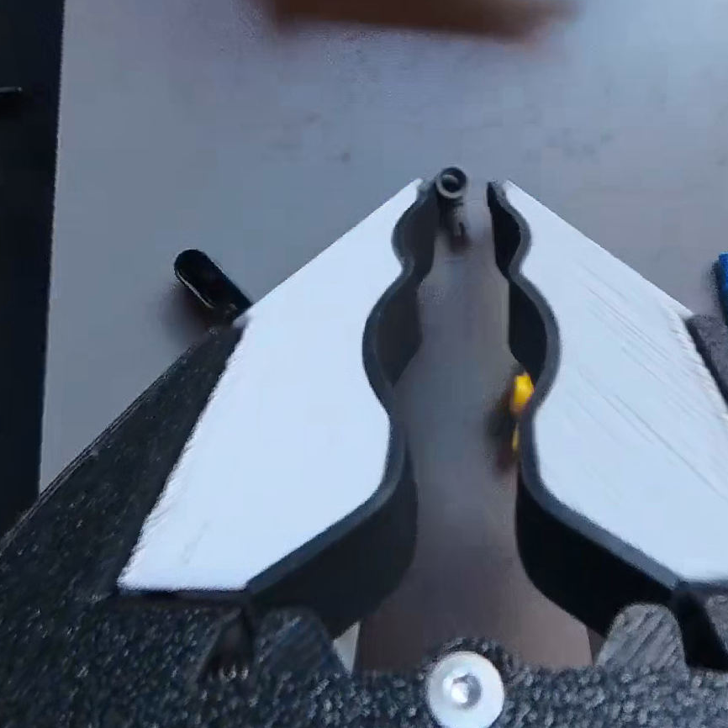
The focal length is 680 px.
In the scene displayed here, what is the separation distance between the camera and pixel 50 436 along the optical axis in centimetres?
15.5

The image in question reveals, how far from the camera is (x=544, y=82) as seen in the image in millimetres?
151

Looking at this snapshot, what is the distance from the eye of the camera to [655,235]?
14.9 cm

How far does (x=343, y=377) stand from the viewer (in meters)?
0.089

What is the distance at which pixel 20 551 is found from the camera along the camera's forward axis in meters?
0.075

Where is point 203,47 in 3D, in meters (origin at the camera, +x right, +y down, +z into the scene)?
(-0.036, -0.075, 0.156)

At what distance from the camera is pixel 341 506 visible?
0.074 meters

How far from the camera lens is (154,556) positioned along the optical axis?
0.073 m

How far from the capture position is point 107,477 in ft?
0.266

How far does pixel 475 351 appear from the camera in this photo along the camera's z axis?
0.151 m
